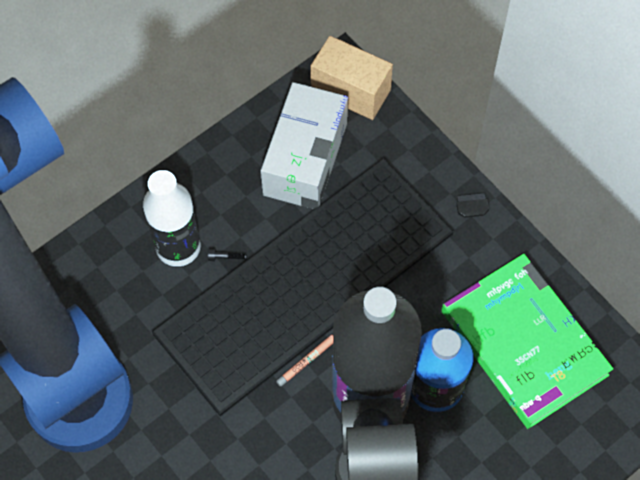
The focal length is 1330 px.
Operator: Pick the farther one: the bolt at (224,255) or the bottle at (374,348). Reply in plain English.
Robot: Between the bottle at (374,348) and the bolt at (224,255), the one that lies farther from the camera is the bolt.
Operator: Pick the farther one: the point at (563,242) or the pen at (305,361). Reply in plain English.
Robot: Between the pen at (305,361) and the point at (563,242), the one that lies farther from the camera is the point at (563,242).
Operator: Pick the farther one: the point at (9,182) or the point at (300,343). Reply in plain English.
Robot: Between the point at (300,343) and the point at (9,182), the one that lies farther from the camera is the point at (300,343).
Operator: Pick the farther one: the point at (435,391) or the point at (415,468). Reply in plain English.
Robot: Between the point at (415,468) and the point at (435,391), the one that lies farther from the camera is the point at (435,391).
